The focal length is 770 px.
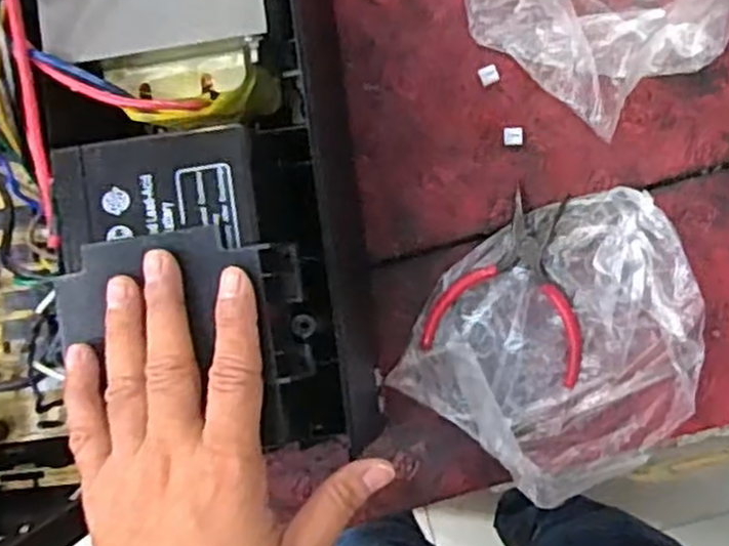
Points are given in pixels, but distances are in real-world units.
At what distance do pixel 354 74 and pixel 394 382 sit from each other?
0.19 metres

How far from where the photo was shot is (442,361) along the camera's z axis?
1.531 feet

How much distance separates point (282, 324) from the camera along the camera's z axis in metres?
0.36

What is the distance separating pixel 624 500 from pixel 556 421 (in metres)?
0.86

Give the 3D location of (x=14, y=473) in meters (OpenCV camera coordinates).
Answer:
(-0.219, 0.130, 0.524)

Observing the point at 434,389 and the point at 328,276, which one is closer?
the point at 328,276

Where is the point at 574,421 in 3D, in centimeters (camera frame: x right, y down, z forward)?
(12.8, 8.9, 44.4)

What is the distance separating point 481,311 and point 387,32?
182 mm

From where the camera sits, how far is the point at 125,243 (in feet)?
1.20

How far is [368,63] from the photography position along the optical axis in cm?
48.2

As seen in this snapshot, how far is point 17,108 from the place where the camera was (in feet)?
1.35

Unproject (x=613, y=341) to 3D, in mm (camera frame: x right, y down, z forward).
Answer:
(151, 41, 442)

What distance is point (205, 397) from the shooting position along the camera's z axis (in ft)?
1.12

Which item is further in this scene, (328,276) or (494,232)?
(494,232)

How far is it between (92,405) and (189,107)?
158mm

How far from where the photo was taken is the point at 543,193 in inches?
18.07

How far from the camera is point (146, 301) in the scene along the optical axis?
0.35 metres

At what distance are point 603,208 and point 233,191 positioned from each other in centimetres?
21.7

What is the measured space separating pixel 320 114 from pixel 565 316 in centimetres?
18.3

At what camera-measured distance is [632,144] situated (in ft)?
1.46
